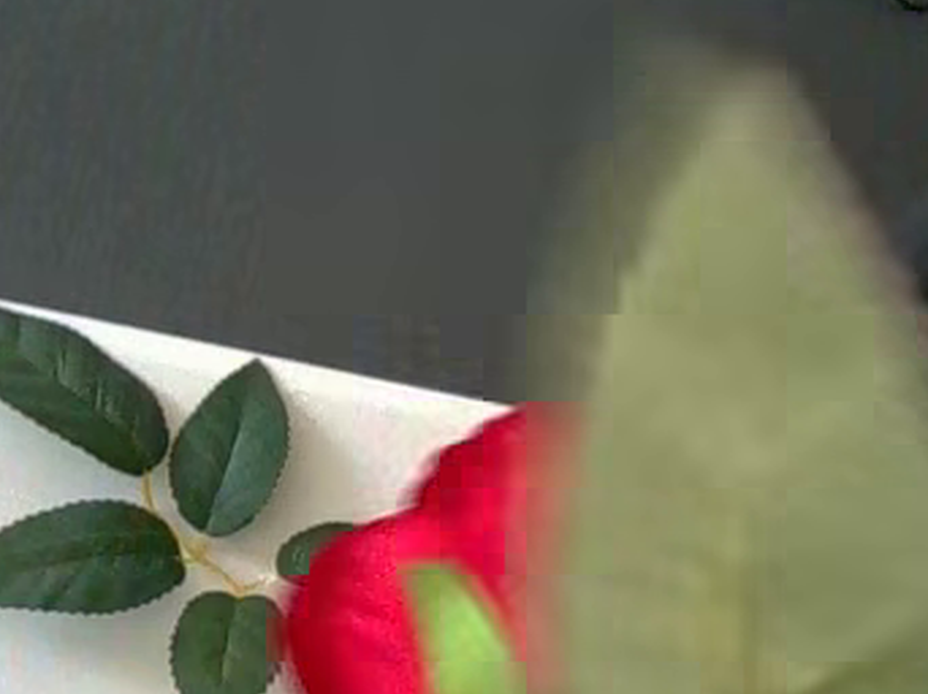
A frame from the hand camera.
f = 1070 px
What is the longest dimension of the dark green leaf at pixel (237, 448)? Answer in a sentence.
I'd guess 4.7 cm.

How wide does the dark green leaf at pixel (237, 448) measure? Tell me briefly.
Something like 3.2 cm.

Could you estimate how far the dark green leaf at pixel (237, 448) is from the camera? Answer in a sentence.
The dark green leaf at pixel (237, 448) sits about 31.3 cm away.

